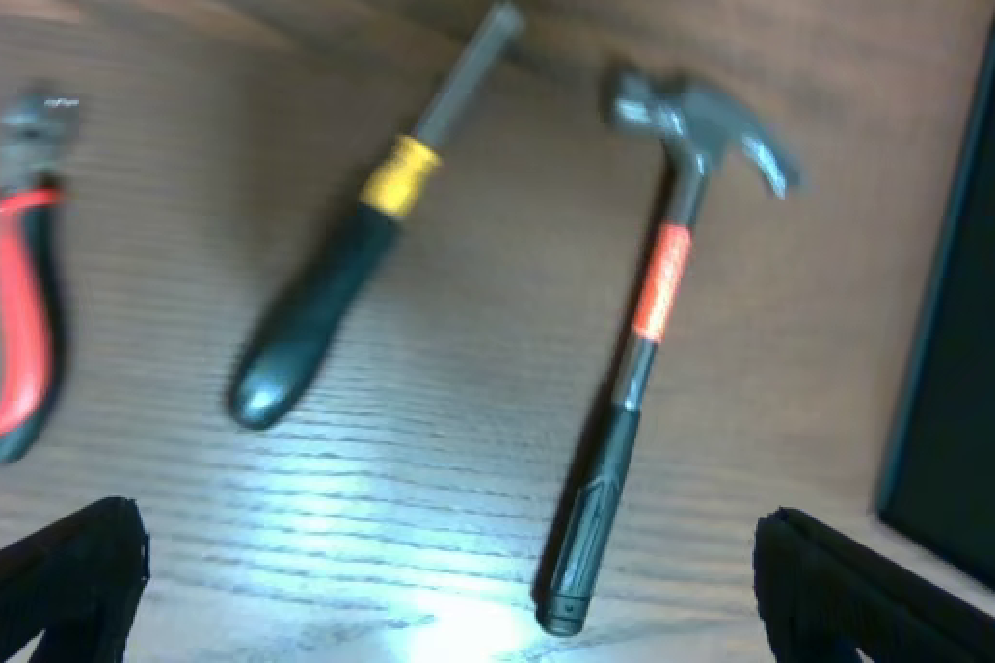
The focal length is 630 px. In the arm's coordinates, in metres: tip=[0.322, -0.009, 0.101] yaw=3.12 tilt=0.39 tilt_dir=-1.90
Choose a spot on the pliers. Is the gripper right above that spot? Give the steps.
Pliers: pixel (0, 189)
Where the gripper would land: (408, 389)
Error right in the picture ≈ -0.118 m
Error up in the picture ≈ 0.061 m
Picture right, in the arm's axes = (cos(yaw), sin(yaw)) = (cos(3.12), sin(3.12)) = (-1.000, 0.022)
Picture up, in the arm's axes = (-sin(yaw), cos(yaw)) = (-0.022, -1.000)
Move = error right × picture right + error up × picture up = -0.118 × (-1.000, 0.022) + 0.061 × (-0.022, -1.000) = (0.117, -0.064) m
Goal = tip + move = (0.322, -0.009) + (0.117, -0.064) = (0.439, -0.073) m
Length of the move = √(0.117² + (-0.064)²) = 0.133 m
Lined up (within 0.02 m)? 0.133 ≥ 0.02, so no
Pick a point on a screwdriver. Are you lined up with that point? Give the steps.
Screwdriver: pixel (280, 365)
Where the gripper would land: (408, 389)
Error right in the picture ≈ -0.039 m
Error up in the picture ≈ 0.011 m
Picture right, in the arm's axes = (cos(yaw), sin(yaw)) = (cos(3.12), sin(3.12)) = (-1.000, 0.022)
Picture up, in the arm's axes = (-sin(yaw), cos(yaw)) = (-0.022, -1.000)
Move = error right × picture right + error up × picture up = -0.039 × (-1.000, 0.022) + 0.011 × (-0.022, -1.000) = (0.039, -0.012) m
Goal = tip + move = (0.322, -0.009) + (0.039, -0.012) = (0.361, -0.021) m
Length of the move = √(0.039² + (-0.012)²) = 0.041 m
Lined up (within 0.02 m)? 0.041 ≥ 0.02, so no
